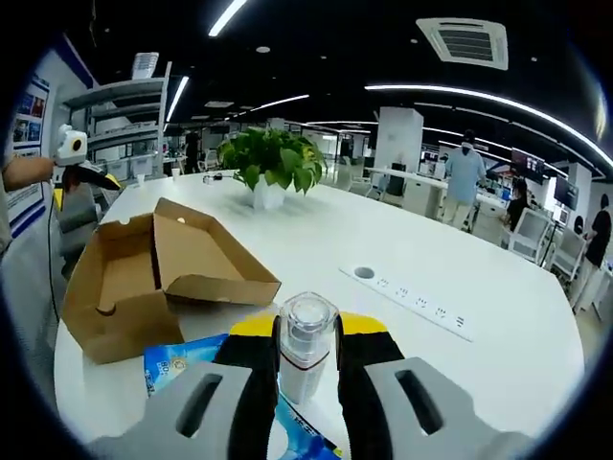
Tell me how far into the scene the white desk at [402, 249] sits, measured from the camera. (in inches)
19.3 in
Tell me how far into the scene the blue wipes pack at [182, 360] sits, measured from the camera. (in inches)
5.2 in
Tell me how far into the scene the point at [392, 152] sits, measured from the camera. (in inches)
190.4 in
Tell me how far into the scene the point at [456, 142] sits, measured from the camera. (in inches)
175.7 in
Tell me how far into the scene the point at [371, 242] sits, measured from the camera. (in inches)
20.5 in
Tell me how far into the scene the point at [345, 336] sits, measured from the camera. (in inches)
3.2 in
